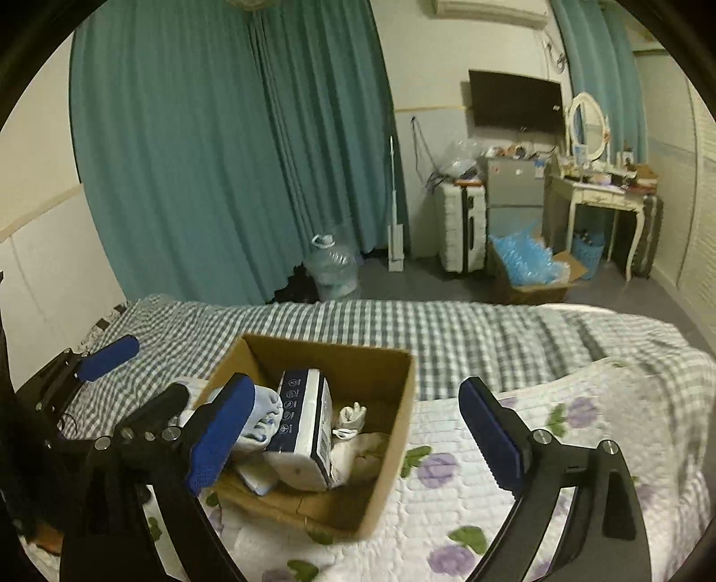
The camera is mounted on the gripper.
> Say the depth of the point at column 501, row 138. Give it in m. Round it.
1.50 m
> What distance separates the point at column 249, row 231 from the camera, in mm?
1595 mm
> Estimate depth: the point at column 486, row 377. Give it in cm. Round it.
34 cm
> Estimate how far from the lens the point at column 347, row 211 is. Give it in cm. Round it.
212 cm
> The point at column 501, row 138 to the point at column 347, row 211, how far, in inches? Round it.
52 in
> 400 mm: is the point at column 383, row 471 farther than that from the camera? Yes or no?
no
